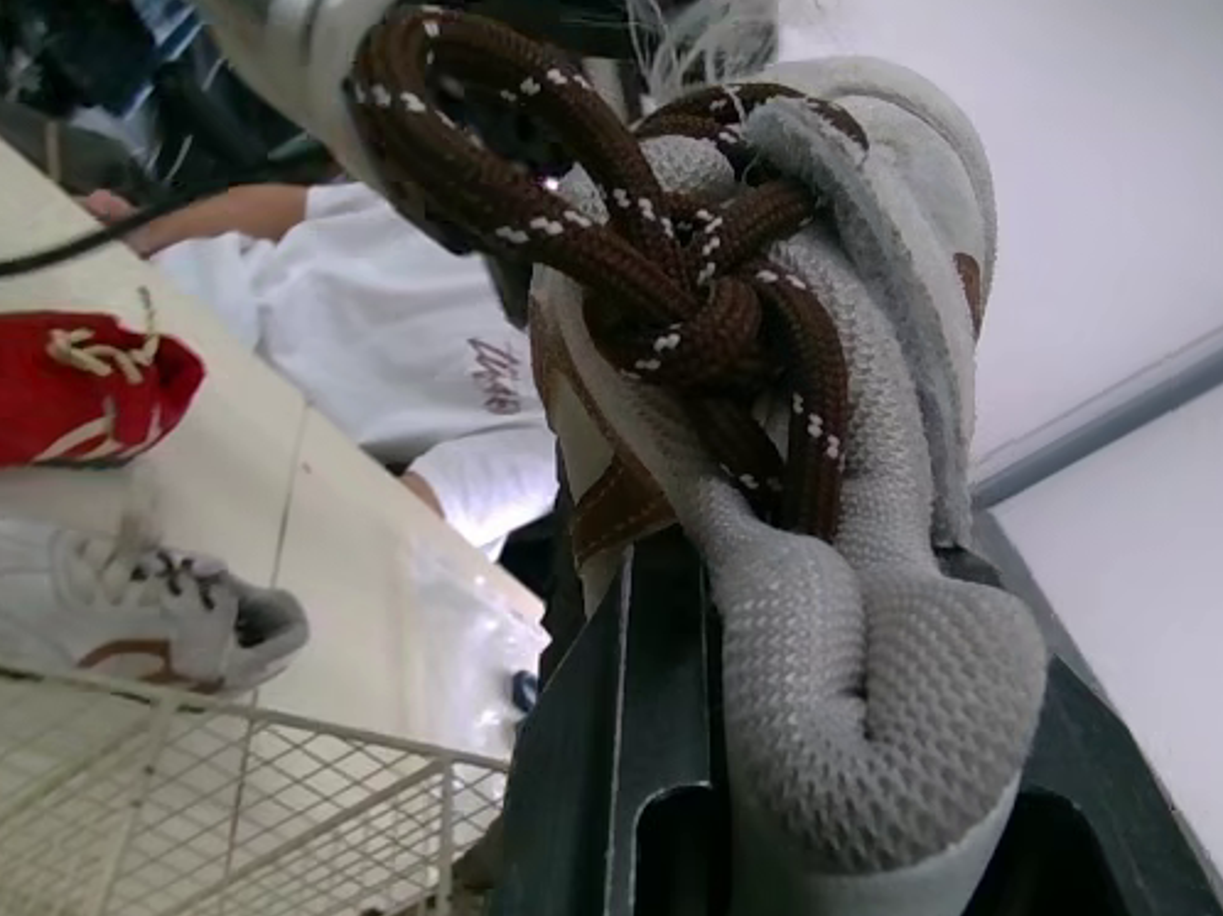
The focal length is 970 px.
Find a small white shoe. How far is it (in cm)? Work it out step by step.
Location: (38, 595)
Edges: (93, 669), (118, 542)
Apparent span = sqrt((118 - 93)^2 + (669 - 542)^2) = 129 px
True span: about 5.1 cm
Depth = focal length * true span / apparent span = 970 * 5.1 / 129 = 38.3 cm
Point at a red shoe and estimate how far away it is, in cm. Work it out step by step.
Location: (47, 386)
Edges: (58, 313), (58, 462)
Apparent span = 462 - 313 = 149 px
True span: about 6.6 cm
Depth = focal length * true span / apparent span = 970 * 6.6 / 149 = 43.0 cm
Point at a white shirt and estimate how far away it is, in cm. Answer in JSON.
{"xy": [386, 325], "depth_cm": 97.2}
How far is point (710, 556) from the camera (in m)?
0.069
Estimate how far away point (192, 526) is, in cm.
49.2
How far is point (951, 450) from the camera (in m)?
0.077
